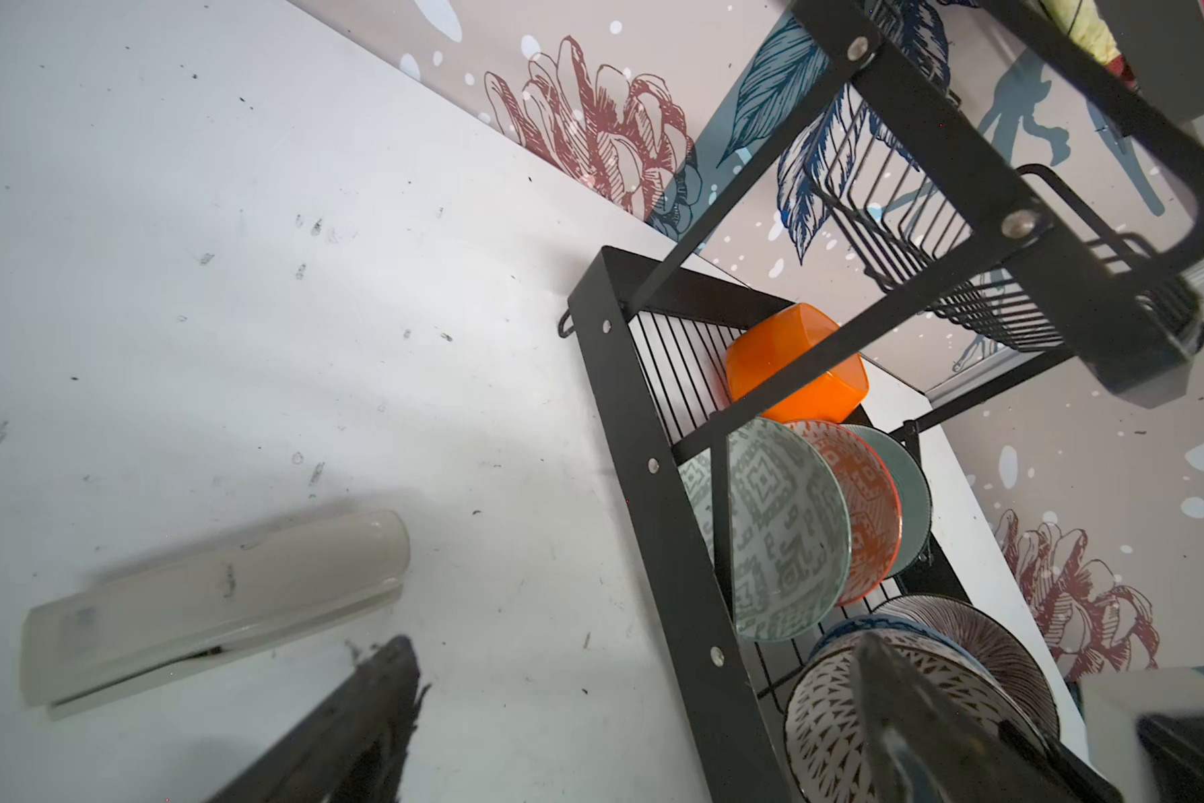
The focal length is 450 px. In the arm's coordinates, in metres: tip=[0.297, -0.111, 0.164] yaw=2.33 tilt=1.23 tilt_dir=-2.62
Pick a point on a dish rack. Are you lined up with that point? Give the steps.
Dish rack: pixel (974, 254)
Spot straight below the gripper: (425, 731)
Gap right in the image ≈ 0.088 m
Gap up in the image ≈ 0.108 m
Image right, in the arm's axes = (cos(yaw), sin(yaw)) = (cos(2.33), sin(2.33)) = (-0.688, 0.725)
Image up, in the arm's axes = (-sin(yaw), cos(yaw)) = (-0.725, -0.688)
Move = gap right × image right + gap up × image up = 0.088 × (-0.688, 0.725) + 0.108 × (-0.725, -0.688) = (-0.139, -0.011) m
Target = tip + move = (0.297, -0.111) + (-0.139, -0.011) = (0.158, -0.122) m
Distance to move = √((-0.139)² + (-0.011)²) = 0.139 m
Lined up (within 0.02 m)? 0.139 ≥ 0.02, so no
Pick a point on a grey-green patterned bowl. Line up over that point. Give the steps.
Grey-green patterned bowl: pixel (790, 517)
Spot straight below the gripper: (425, 731)
Gap right in the image ≈ 0.164 m
Gap up in the image ≈ 0.098 m
Image right, in the arm's axes = (cos(yaw), sin(yaw)) = (cos(2.33), sin(2.33)) = (-0.688, 0.725)
Image up, in the arm's axes = (-sin(yaw), cos(yaw)) = (-0.725, -0.688)
Move = gap right × image right + gap up × image up = 0.164 × (-0.688, 0.725) + 0.098 × (-0.725, -0.688) = (-0.184, 0.051) m
Target = tip + move = (0.297, -0.111) + (-0.184, 0.051) = (0.113, -0.060) m
Distance to move = √((-0.184)² + 0.051²) = 0.191 m
Already lined up (within 0.02 m)? 0.191 ≥ 0.02, so no
